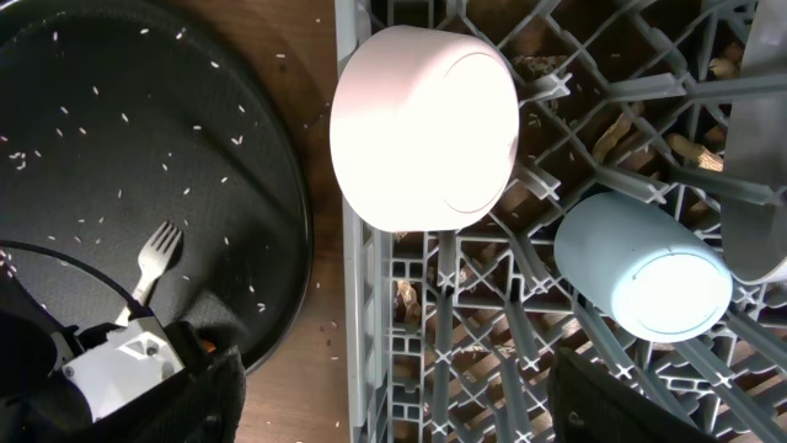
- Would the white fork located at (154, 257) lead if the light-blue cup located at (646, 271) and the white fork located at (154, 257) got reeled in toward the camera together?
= no
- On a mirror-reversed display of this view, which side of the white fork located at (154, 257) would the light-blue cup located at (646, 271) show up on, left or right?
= left
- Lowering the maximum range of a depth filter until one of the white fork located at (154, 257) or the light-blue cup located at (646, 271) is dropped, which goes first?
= the white fork
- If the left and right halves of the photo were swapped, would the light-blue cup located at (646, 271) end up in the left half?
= yes
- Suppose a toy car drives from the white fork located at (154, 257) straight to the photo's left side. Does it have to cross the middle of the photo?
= no
